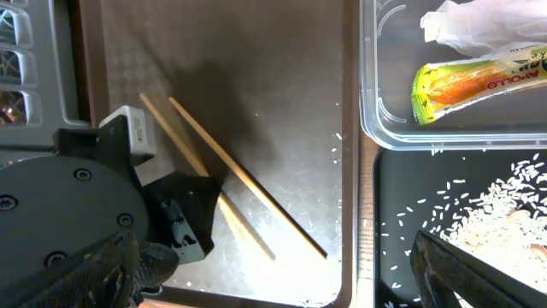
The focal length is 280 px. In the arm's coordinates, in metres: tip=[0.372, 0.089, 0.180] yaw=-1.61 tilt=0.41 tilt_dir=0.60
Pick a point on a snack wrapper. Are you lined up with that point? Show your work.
Snack wrapper: pixel (455, 84)
Spot straight below the gripper: (319, 170)
Gap right in the picture ~ 0.107 m
Gap up in the picture ~ 0.077 m
Picture right, in the arm's axes = (cos(yaw), sin(yaw)) = (cos(-1.61), sin(-1.61)) = (-0.039, -0.999)
Picture up, in the arm's axes = (-sin(yaw), cos(yaw)) = (0.999, -0.039)
Move = gap right * picture right + gap up * picture up = 0.107 * (-0.039, -0.999) + 0.077 * (0.999, -0.039) = (0.073, -0.110) m
Goal = tip + move = (0.372, 0.089) + (0.073, -0.110) = (0.445, -0.021) m
Length of the move = sqrt(0.073**2 + (-0.110)**2) = 0.132 m
Lined up (within 0.02 m)? 0.132 >= 0.02, so no
